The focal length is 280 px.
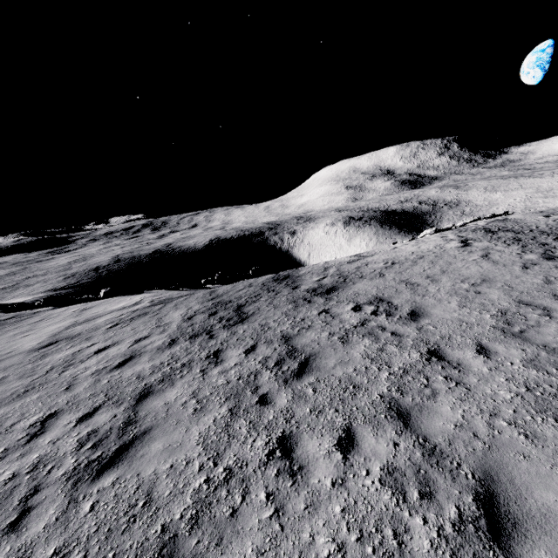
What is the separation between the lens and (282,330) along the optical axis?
361 inches

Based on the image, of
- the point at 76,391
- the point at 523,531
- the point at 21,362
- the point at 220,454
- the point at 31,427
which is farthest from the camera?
the point at 21,362

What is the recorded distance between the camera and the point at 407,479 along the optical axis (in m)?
3.87

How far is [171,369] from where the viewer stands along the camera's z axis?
787 cm

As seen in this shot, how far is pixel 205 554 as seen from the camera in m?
3.39

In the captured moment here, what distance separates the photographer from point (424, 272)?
1262 centimetres

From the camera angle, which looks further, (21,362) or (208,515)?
(21,362)

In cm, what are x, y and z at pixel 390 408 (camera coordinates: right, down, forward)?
(206, 240, 517)

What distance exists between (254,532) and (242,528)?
164 mm

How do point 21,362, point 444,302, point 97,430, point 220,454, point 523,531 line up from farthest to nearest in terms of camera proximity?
1. point 21,362
2. point 444,302
3. point 97,430
4. point 220,454
5. point 523,531

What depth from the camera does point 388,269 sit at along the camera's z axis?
45.7ft

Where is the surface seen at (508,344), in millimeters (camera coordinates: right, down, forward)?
(5314, 1523, 6453)

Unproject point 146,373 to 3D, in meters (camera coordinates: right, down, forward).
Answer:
(-3.75, 2.67, 7.87)

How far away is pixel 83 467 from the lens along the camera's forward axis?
4.98m

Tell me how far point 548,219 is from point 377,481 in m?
24.6

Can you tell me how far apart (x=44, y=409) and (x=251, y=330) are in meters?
5.76

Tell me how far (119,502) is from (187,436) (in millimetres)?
1340

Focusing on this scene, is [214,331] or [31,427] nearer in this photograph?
[31,427]

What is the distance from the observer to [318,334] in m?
8.47

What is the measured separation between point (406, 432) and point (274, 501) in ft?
7.79

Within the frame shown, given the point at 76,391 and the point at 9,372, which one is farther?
the point at 9,372

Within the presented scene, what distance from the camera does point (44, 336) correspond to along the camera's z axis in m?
12.5

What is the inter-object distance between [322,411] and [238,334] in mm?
4655
